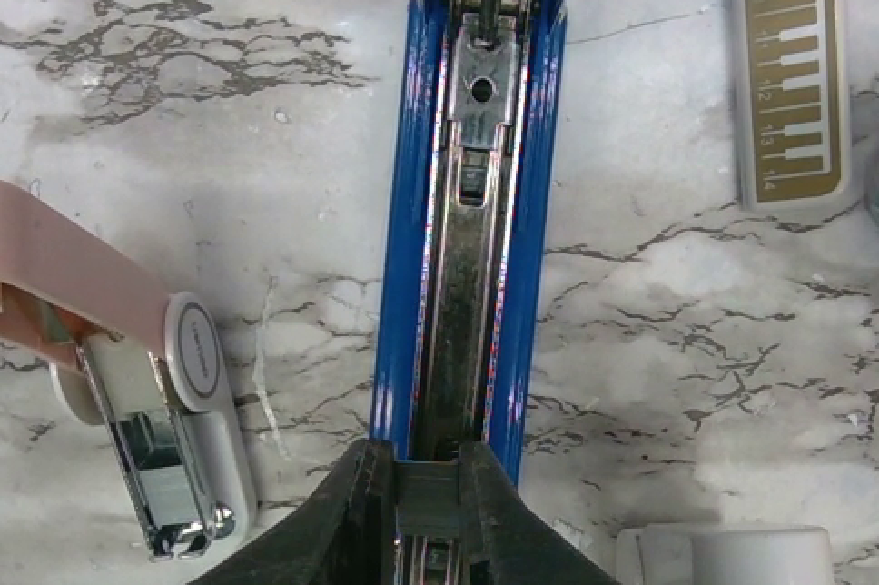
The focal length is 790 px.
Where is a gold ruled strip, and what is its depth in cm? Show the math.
Position in the image: (790, 66)
Edge pixels: (732, 66), (842, 61)
Span in pixels = sqrt((842 - 732)^2 + (66 - 61)^2) = 110 px
Real span: about 2.1 cm
Distance from the camera = focal length * real span / span in pixels = 790 * 2.1 / 110 = 15.1 cm
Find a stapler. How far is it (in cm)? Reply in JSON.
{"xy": [458, 228], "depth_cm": 14.7}
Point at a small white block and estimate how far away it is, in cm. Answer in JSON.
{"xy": [723, 558], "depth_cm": 12.2}
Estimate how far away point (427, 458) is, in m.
0.16
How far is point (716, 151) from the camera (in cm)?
16.8
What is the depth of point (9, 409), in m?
0.19
